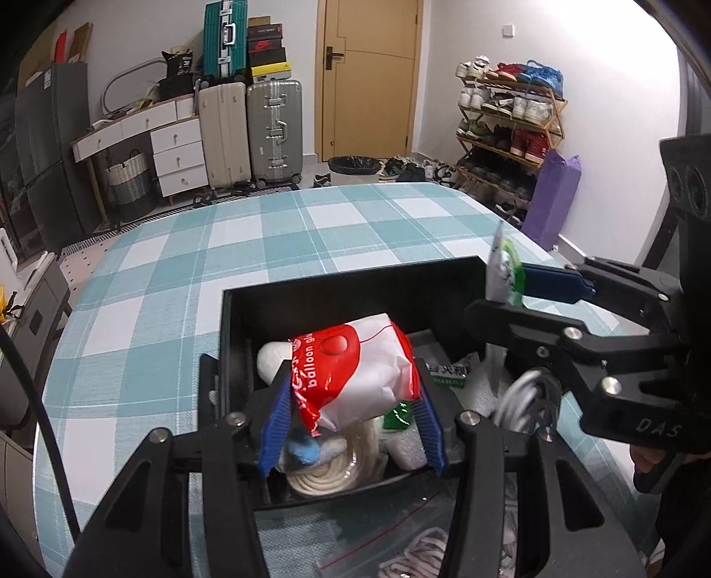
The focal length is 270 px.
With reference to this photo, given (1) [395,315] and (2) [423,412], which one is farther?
(1) [395,315]

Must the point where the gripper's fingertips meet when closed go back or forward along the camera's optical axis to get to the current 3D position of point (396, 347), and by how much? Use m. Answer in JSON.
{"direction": "back", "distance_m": 0.022}

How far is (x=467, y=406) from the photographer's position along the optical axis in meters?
0.144

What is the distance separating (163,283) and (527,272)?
334mm

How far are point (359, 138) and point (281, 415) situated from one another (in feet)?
8.049

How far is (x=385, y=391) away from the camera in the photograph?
98 millimetres

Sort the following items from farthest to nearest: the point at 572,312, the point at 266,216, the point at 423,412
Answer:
the point at 266,216
the point at 572,312
the point at 423,412

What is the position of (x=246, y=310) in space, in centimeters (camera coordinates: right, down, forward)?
(-6.3, 0.8, 15.2)

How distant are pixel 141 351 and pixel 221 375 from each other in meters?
0.157

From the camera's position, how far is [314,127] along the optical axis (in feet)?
6.229

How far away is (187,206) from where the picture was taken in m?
1.442

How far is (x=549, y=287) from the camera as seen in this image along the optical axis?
122 mm

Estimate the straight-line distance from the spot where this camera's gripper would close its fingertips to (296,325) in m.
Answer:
0.056

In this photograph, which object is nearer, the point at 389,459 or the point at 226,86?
the point at 389,459

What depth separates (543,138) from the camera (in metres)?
0.941

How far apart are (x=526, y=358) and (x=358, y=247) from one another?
9.90 inches

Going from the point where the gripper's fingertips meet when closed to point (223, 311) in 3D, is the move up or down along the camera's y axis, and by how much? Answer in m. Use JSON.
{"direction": "up", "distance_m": 0.027}

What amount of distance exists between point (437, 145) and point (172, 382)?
2457mm

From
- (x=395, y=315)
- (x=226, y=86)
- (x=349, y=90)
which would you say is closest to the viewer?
(x=395, y=315)

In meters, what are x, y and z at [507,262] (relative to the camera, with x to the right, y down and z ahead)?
(0.064, -0.014, 0.100)

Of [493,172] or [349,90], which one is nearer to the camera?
[493,172]

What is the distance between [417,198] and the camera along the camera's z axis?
456 millimetres

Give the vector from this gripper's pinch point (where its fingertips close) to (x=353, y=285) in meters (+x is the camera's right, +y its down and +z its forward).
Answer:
(0.000, -0.041, 0.034)

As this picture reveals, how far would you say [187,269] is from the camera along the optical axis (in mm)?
275

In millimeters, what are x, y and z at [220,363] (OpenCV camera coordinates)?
(-59, 30, 107)

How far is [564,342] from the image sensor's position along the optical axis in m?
0.073

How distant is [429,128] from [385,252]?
91.96 inches
